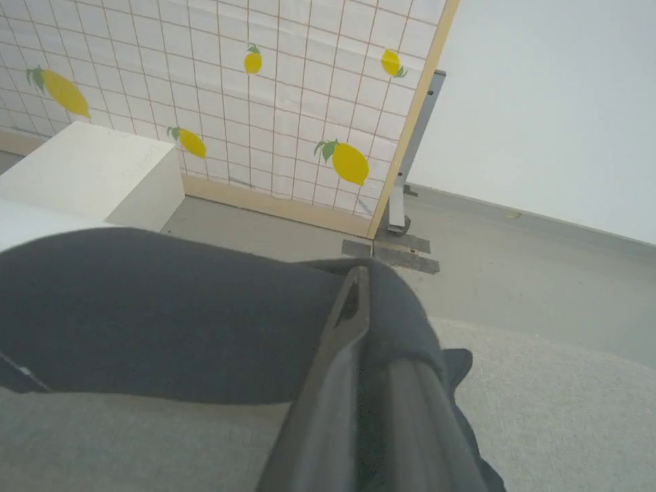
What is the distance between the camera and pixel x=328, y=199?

0.792 m or so.

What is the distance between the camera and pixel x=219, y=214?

0.846 m or so.

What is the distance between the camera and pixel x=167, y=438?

0.199 m or so.

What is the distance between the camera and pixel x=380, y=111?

0.618 m or so.

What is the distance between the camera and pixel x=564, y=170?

0.822 m or so.

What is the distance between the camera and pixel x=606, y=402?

0.269 m or so.

